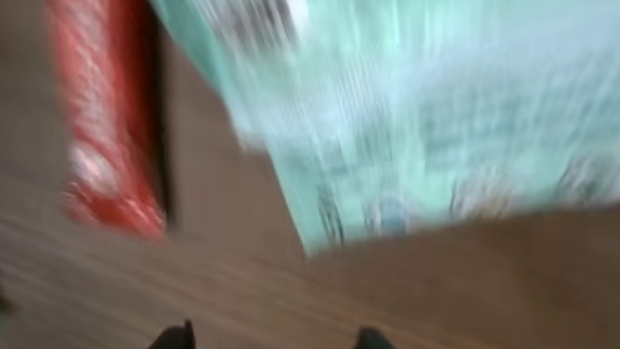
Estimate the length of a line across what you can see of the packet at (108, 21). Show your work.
True size ≈ 2.8 cm
Edges: (51, 28), (151, 17)
Size in pixels = √((151 - 51)² + (28 - 17)²) = 101 px
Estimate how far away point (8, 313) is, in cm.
25.0
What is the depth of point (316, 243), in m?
0.168
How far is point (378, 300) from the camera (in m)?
0.167
